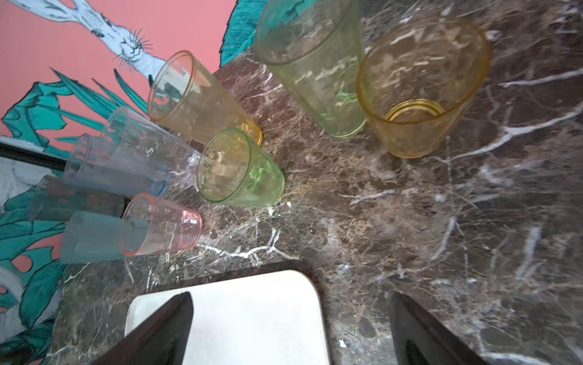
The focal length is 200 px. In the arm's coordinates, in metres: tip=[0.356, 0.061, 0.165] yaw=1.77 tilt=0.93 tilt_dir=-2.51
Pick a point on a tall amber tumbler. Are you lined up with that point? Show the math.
Tall amber tumbler: at (424, 70)
Where the gripper would land if lowered vertically: (356, 284)
Gap right in the picture ≈ 0.093 m
Gap up in the picture ≈ 0.174 m
Picture right, in the arm's axes = (cos(yaw), sin(yaw)) = (cos(1.77), sin(1.77)) = (-0.198, 0.980)
Picture up, in the arm's axes = (-sin(yaw), cos(yaw)) = (-0.980, -0.198)
Move = gap right * picture right + gap up * picture up = 0.093 * (-0.198, 0.980) + 0.174 * (-0.980, -0.198) = (-0.189, 0.057) m
New position = tip + move = (0.356, 0.061) + (-0.189, 0.057) = (0.167, 0.118) m
Length of the move = sqrt((-0.189)^2 + 0.057^2) = 0.197 m
Lined up (within 0.02 m)? 0.197 >= 0.02, so no
